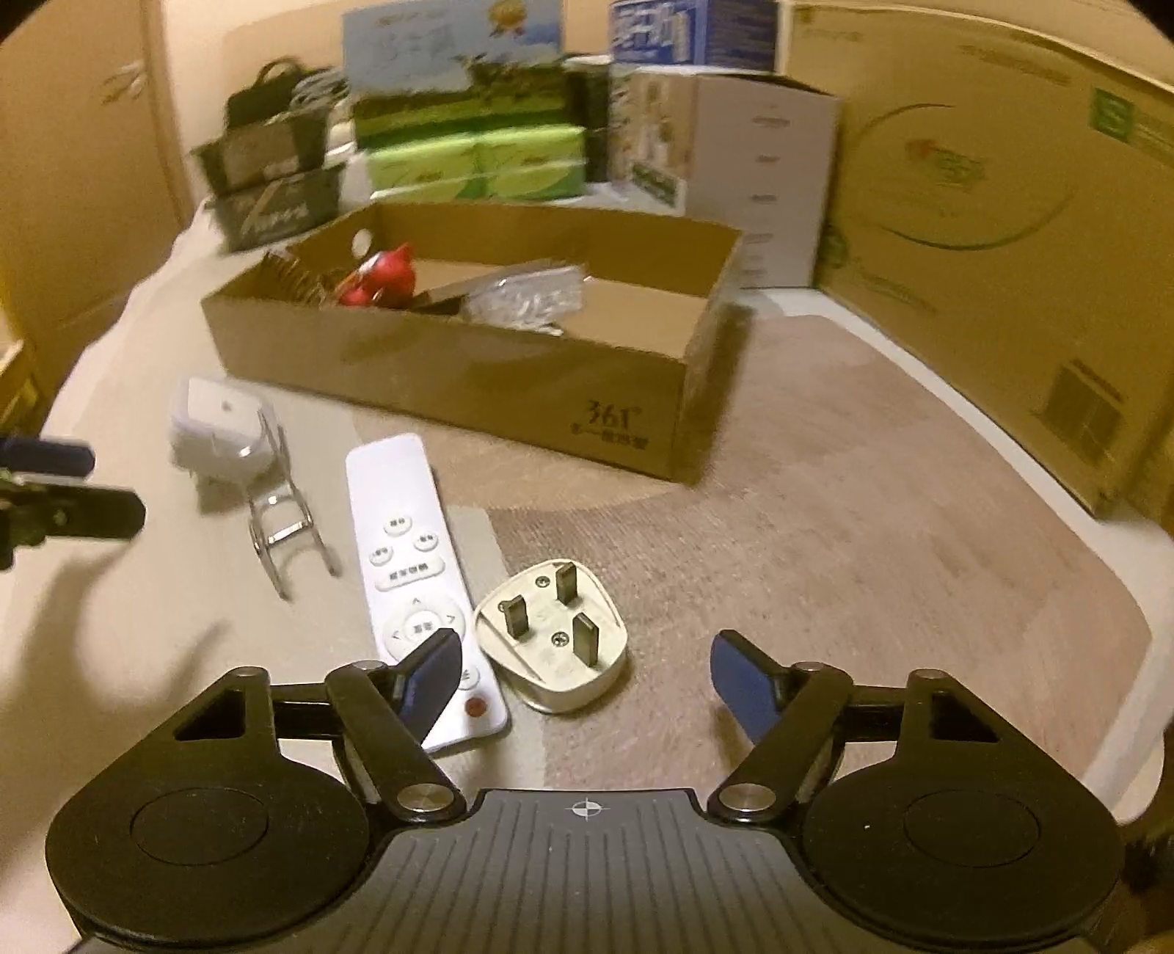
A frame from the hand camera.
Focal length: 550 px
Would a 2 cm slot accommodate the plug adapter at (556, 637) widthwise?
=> No
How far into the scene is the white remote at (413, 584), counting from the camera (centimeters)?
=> Depth: 20.0 cm.
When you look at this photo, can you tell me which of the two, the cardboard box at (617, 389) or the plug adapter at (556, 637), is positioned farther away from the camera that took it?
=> The cardboard box lies farther out.
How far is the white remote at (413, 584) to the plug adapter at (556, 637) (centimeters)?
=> My estimate is 6.0 cm.
